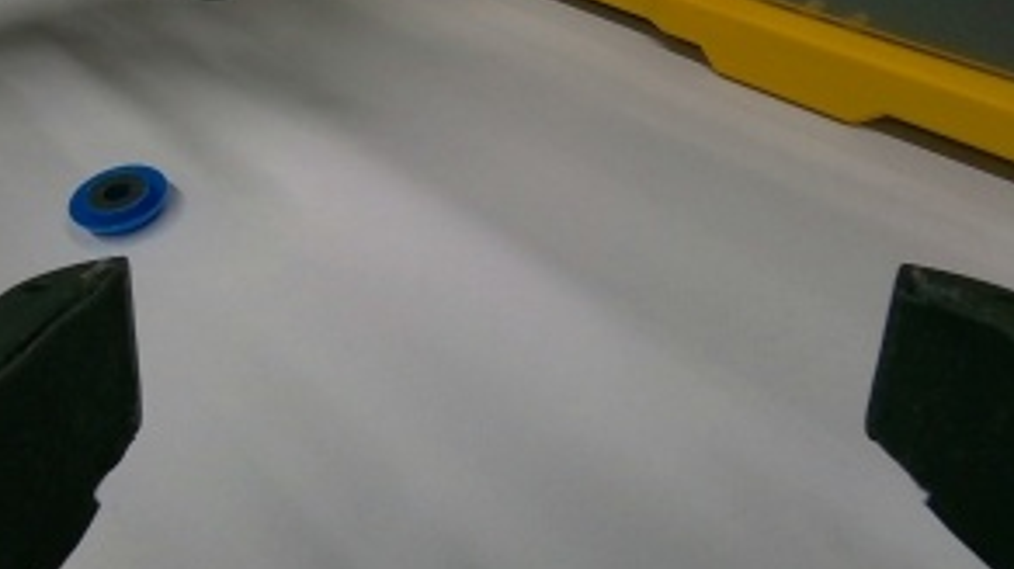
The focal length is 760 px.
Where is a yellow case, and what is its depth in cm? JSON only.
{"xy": [835, 67], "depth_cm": 23.7}
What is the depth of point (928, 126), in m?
0.227
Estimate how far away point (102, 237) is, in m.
0.224
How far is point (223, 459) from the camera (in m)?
0.171
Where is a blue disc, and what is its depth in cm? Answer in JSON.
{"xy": [116, 199], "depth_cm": 22.9}
